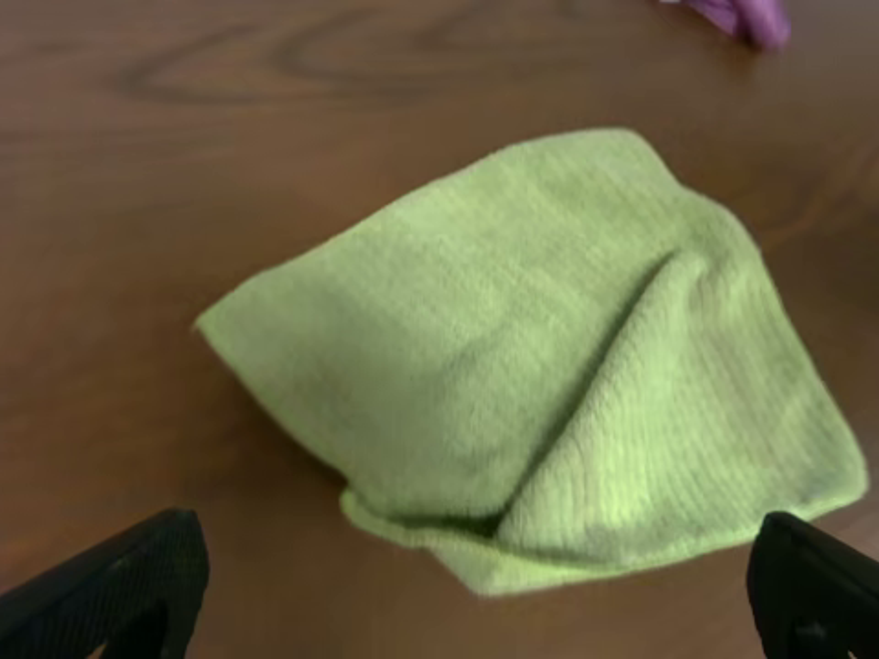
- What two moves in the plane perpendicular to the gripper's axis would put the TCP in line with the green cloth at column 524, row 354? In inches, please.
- Right by 1.1 inches, then down by 3.0 inches
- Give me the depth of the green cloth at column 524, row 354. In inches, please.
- 12.3 inches
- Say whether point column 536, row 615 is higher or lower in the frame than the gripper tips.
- Lower
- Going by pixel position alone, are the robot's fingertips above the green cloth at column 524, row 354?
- No
